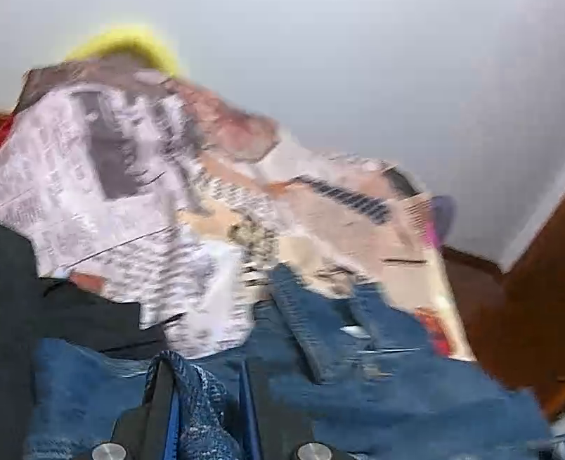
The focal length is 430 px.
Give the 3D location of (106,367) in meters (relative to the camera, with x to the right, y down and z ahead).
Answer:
(-0.115, 0.091, 0.258)

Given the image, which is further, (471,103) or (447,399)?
(471,103)

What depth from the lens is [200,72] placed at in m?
1.32

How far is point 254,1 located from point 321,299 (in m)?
1.13

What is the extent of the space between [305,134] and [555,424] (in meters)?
1.39

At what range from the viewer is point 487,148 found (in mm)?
1766

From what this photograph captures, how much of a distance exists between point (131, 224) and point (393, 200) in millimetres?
506

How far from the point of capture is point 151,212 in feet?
1.52

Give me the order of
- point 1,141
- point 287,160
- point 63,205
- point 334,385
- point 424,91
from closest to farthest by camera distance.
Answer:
1. point 334,385
2. point 63,205
3. point 1,141
4. point 287,160
5. point 424,91

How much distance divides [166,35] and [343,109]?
66.9 centimetres

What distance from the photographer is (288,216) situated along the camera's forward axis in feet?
2.05

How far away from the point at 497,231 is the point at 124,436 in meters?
2.40

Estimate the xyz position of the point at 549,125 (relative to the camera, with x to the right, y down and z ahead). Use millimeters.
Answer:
(1304, -517, 1758)

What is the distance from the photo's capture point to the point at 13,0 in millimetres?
981

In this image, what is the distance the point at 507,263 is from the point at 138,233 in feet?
7.66

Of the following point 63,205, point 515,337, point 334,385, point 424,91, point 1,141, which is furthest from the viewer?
point 515,337

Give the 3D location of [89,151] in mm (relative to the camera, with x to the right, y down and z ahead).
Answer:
(-216, -93, 452)

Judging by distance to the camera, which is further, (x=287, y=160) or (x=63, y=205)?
(x=287, y=160)

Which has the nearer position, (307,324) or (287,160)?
(307,324)

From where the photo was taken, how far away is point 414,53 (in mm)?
1425

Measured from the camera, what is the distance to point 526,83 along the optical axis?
62.58 inches

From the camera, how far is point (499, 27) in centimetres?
140.4

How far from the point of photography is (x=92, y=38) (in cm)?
114.3
